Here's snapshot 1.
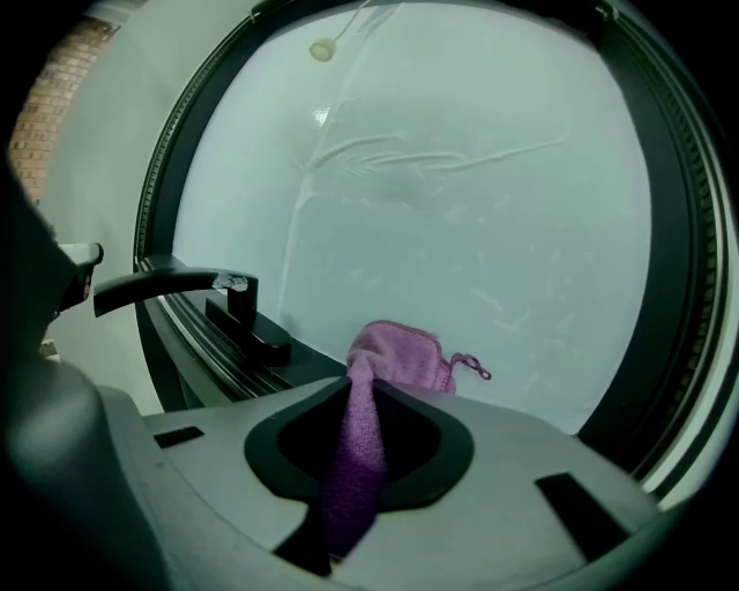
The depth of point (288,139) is 15.3cm.
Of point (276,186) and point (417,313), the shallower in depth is point (417,313).
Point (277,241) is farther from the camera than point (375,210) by 3.3cm.
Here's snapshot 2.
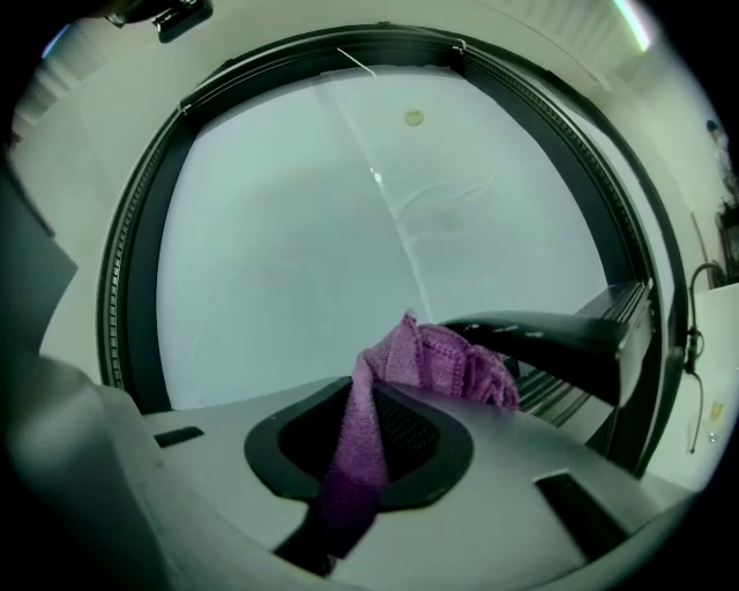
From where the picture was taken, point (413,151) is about 20.3cm away.
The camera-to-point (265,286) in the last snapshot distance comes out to 17.9cm.
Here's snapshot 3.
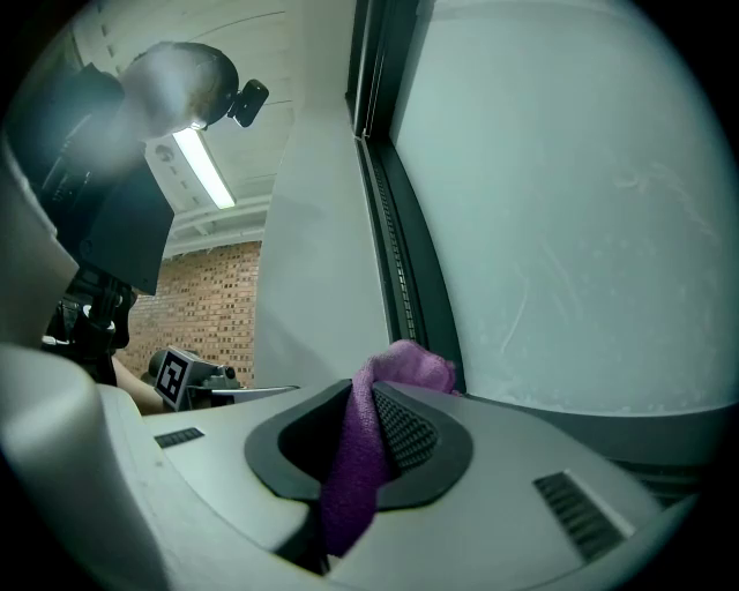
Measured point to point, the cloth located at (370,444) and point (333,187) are 51.9cm apart.
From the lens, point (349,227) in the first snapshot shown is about 14.5cm away.
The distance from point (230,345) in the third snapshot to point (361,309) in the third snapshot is 208.9cm.
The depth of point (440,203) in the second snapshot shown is 19.0cm.
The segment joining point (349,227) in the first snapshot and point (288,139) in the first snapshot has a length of 14.7cm.
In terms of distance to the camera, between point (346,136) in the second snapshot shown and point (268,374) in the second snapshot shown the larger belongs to point (346,136) in the second snapshot shown.
